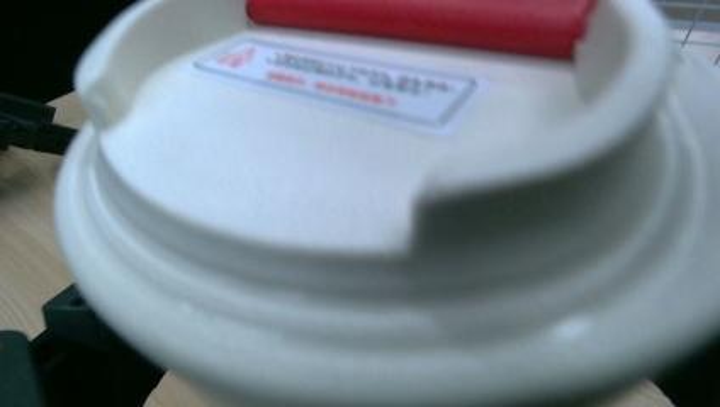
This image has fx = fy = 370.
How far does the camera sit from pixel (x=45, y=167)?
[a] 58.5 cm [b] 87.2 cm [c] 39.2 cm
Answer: [c] 39.2 cm
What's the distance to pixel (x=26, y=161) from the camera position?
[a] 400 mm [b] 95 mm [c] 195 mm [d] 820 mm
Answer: [a] 400 mm
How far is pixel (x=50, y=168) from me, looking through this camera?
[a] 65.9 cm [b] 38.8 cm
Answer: [b] 38.8 cm
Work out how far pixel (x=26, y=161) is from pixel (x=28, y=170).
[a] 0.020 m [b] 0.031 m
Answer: [a] 0.020 m
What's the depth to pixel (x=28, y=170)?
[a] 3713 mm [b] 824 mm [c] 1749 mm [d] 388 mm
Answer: [d] 388 mm
